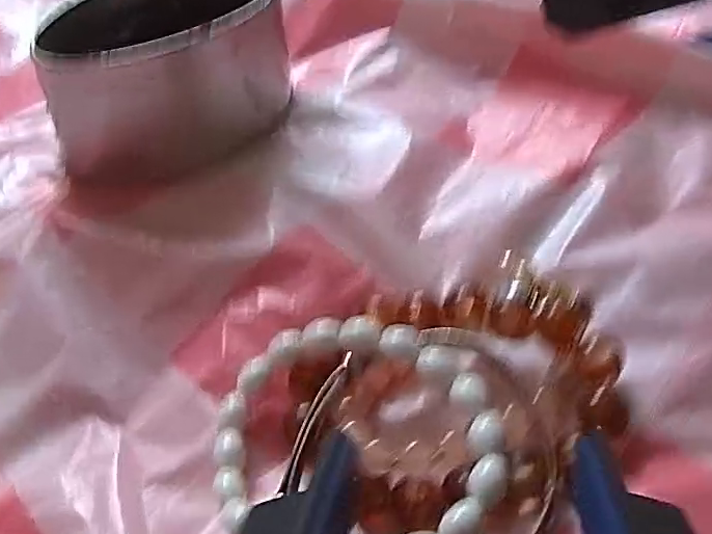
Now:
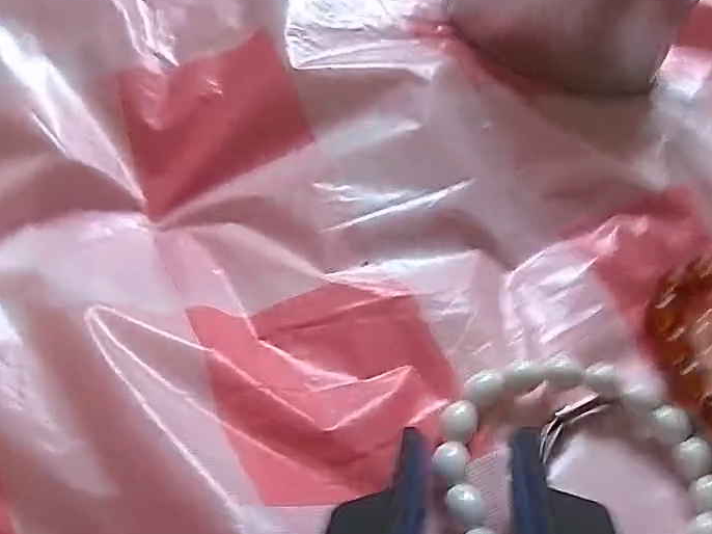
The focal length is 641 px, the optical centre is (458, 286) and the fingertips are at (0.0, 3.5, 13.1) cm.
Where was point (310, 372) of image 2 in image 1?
out of view
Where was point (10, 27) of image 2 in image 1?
out of view
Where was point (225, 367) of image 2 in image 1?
out of view
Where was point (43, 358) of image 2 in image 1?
out of view
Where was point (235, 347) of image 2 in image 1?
out of view
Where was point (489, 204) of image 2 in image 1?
[90, 361]
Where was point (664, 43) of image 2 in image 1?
[260, 70]
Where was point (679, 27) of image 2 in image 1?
[290, 40]
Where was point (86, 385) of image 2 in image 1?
out of view
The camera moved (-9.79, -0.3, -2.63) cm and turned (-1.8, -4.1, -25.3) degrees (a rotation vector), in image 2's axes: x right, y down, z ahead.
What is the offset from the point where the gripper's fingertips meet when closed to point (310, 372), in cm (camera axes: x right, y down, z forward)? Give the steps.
In image 1: out of view, so can't triangulate
Depth by eye ≈ 13.6 cm
Right of the camera = (x - centre x) * depth / focal length = (310 - 458) * 13.6 / 641 = -3.1 cm
Down from the camera = (y - centre y) * depth / focal length = (372 - 286) * 13.6 / 641 = 1.8 cm
Offset = (right, down, depth) - fingertips = (-3.1, 1.8, 13.6) - (0.0, 3.5, 13.1) = (-3.1, -1.7, 0.5) cm
Would closing now pinch that exact spot? maybe
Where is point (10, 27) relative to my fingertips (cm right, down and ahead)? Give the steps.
In image 1: out of view, so can't triangulate
Depth by eye ≈ 16.2 cm
Right of the camera ≈ -14.9 cm
Down from the camera ≈ -8.6 cm
Offset = (right, down, depth) - fingertips = (-14.9, -8.6, 16.2) - (0.0, 3.5, 13.1) = (-14.9, -12.1, 3.1) cm
Would closing now pinch that exact spot? no
